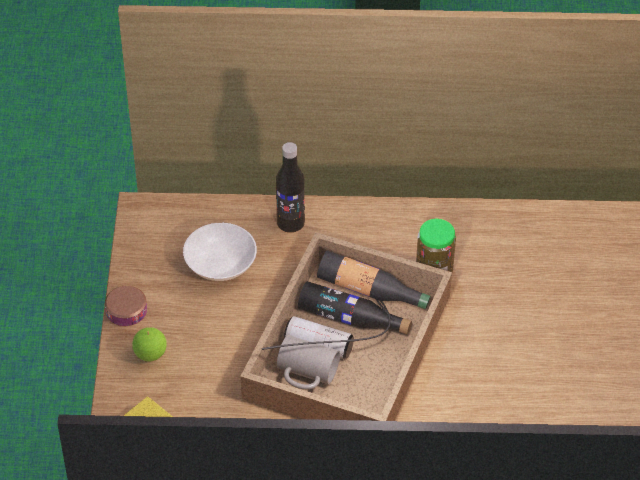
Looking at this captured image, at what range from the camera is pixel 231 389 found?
12.029 feet

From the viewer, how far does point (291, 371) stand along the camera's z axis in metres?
3.659

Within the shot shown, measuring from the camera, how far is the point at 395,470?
132.09 inches

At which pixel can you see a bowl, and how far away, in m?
(219, 251), 3.896 m

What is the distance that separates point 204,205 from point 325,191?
533 millimetres

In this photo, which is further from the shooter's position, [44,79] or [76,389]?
[44,79]

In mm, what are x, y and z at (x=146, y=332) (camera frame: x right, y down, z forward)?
(-346, 185, 3680)

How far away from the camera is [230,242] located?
390.0 centimetres

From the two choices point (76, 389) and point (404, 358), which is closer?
point (404, 358)

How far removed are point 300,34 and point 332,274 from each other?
2.027ft

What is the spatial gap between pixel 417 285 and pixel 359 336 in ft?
0.567

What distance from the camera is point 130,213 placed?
156.35 inches

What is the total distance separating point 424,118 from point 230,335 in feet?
2.647

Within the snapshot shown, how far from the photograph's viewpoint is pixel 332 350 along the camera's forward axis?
3644mm

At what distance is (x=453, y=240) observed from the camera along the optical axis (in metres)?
3.779

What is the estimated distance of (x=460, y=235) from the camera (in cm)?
393.2

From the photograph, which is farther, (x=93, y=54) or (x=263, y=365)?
(x=93, y=54)

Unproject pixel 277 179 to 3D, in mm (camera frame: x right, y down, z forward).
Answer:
(-89, -126, 3841)
